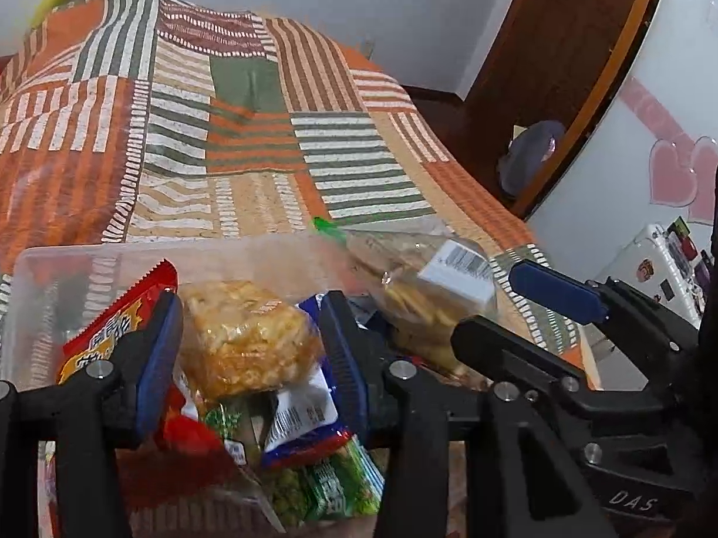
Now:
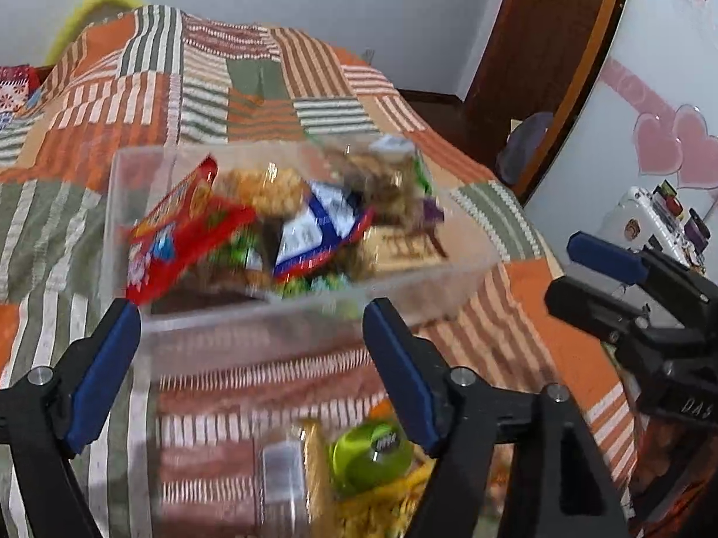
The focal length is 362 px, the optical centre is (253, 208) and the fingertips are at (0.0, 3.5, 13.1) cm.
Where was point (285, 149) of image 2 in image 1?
[290, 242]
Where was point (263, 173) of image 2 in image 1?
[253, 333]
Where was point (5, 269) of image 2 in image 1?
out of view
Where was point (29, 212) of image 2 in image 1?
out of view
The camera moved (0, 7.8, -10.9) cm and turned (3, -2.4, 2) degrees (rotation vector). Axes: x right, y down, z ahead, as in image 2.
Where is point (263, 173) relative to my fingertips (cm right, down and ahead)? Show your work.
Same point in image 1: (253, 333)
Lens distortion: small
Corrected for the turn = (253, 333) rotated by (-3, 2.4, -2) degrees = (273, 354)
Parallax in y = 354 - 173 = 181 px
Pixels from centre = 354 - 208 = 146 px
Depth = (focal length * move down - pixels from centre * move ahead) / parallax = (362 * 7.8 - 146 * (-10.9)) / 181 = (2823.6 - (-1591.4)) / 181 = 4415 / 181 = 24.4 cm
Right of the camera = (x - centre x) * depth / focal length = (263 - 253) * 24.4 / 362 = 0.7 cm
Down from the camera = (y - centre y) * depth / focal length = (173 - 208) * 24.4 / 362 = -2.4 cm
Offset = (right, down, depth) - fingertips = (0.7, -2.4, 24.4) - (0.0, 3.5, 13.1) = (0.7, -5.9, 11.3) cm
Between the fingers? no
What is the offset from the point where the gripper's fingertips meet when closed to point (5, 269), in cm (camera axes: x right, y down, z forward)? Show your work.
Same point in image 1: out of view, so can't triangulate
Estimated depth ~ 23.3 cm
Right of the camera ~ -19.6 cm
Down from the camera ~ 4.8 cm
Offset = (right, down, depth) - fingertips = (-19.6, 4.8, 23.3) - (0.0, 3.5, 13.1) = (-19.6, 1.3, 10.2) cm
Between the fingers? no
